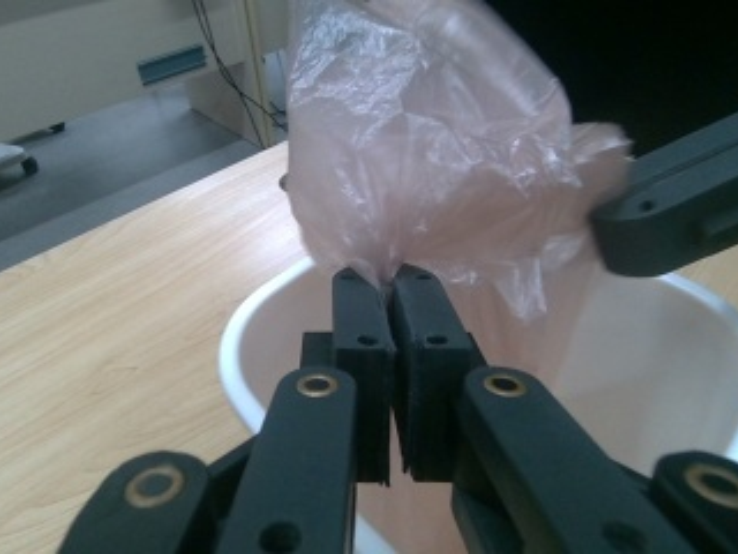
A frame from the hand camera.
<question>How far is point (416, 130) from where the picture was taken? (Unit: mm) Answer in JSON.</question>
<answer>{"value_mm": 107}</answer>
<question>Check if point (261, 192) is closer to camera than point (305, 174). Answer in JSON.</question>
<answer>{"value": false}</answer>
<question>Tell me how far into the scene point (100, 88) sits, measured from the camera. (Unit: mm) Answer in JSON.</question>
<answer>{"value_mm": 1303}</answer>
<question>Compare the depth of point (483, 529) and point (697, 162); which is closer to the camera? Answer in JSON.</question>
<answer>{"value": "point (483, 529)"}</answer>
